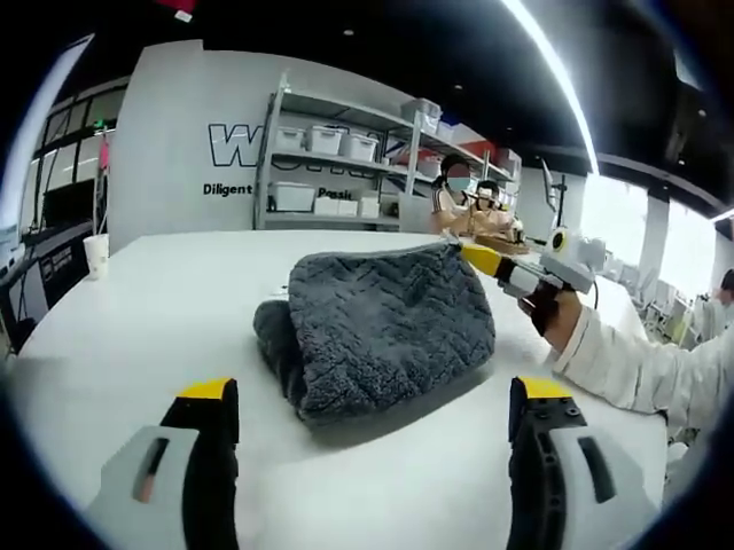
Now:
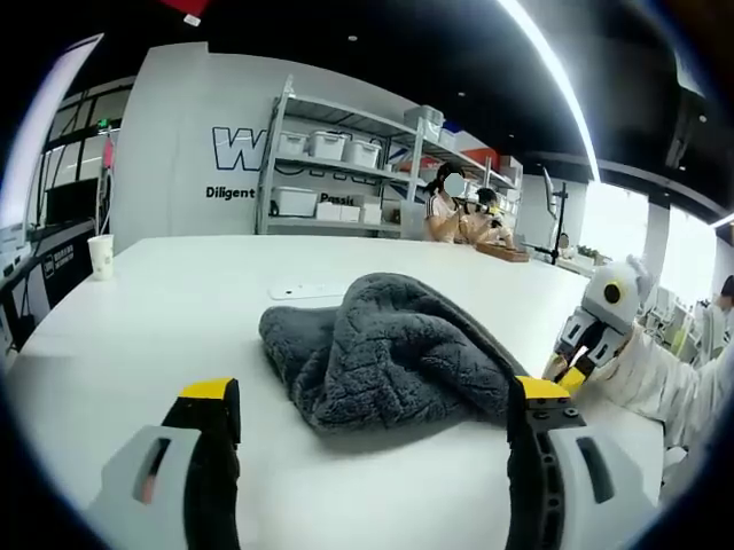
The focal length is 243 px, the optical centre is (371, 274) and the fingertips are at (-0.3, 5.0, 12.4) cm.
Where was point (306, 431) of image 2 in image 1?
[301, 426]
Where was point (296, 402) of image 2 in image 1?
[290, 398]
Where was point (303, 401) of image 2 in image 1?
[296, 396]
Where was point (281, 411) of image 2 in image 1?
[276, 408]
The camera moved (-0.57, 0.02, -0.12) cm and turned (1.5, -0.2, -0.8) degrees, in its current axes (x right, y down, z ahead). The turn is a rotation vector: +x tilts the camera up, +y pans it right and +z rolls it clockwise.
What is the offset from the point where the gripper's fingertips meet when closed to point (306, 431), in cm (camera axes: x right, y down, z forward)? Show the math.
Same point in image 1: (301, 426)
Lens distortion: too large to triangulate
Depth ≈ 14.8 cm
Right of the camera ≈ -4.8 cm
Down from the camera ≈ 11.6 cm
From the fingertips = (right, down, depth) − fingertips = (-4.8, 11.6, 14.8) − (-0.3, 5.0, 12.4) = (-4.5, 6.6, 2.4) cm
If I closed now, would that point be between the fingertips? no
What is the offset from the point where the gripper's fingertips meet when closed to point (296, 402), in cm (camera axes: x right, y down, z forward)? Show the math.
Same point in image 1: (290, 398)
Lens distortion: too large to triangulate
Depth ≈ 16.5 cm
Right of the camera ≈ -5.9 cm
Down from the camera ≈ 10.0 cm
From the fingertips = (right, down, depth) − fingertips = (-5.9, 10.0, 16.5) − (-0.3, 5.0, 12.4) = (-5.6, 5.0, 4.1) cm
If I closed now, would that point be between the fingertips? no
